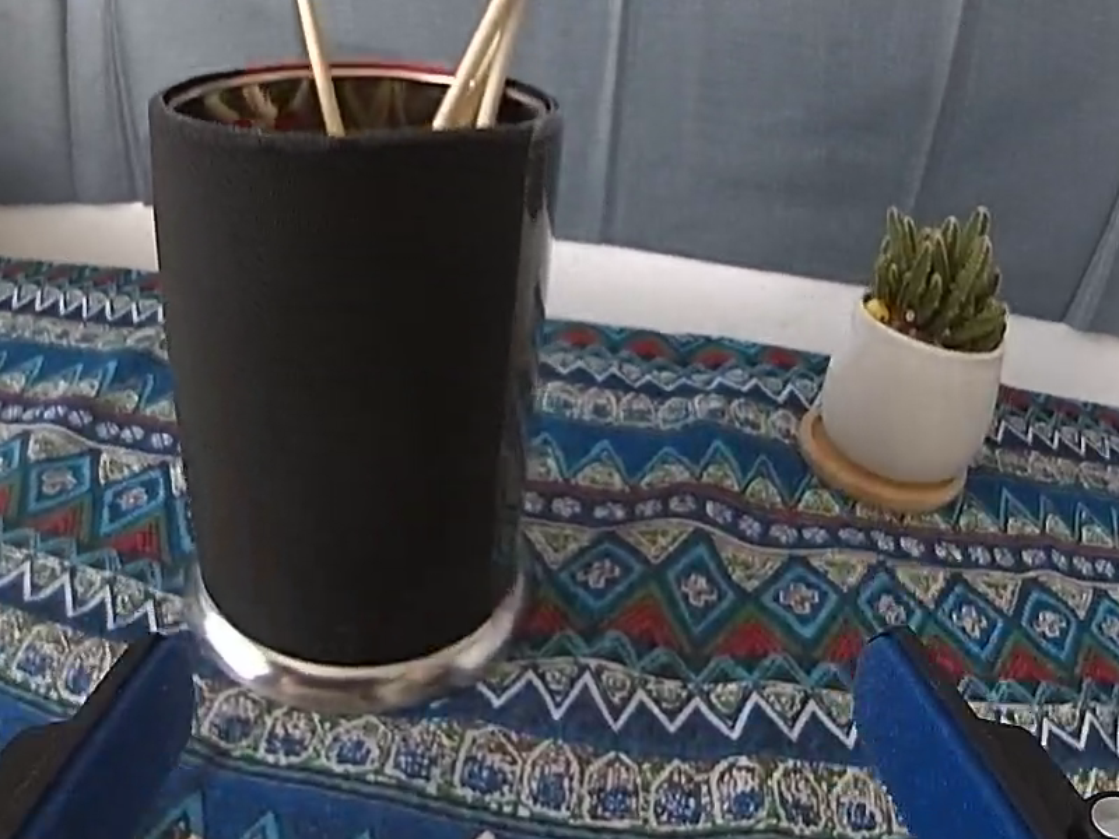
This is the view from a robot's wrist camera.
Viewed in portrait after an anticlockwise quarter-turn, does the wooden coaster at 900,497 lie toward the top or bottom? -> top
Does the cup at 355,288 fail to be nearer the camera than the potted cactus at 907,409? -> no
Of the potted cactus at 907,409 or the cup at 355,288, which one would someone be wrong to call the one on the right in this photo? -> the cup
Which direction, left or right in the image, do you nudge the cup at 355,288 to move it farther from the potted cactus at 907,409? -> left
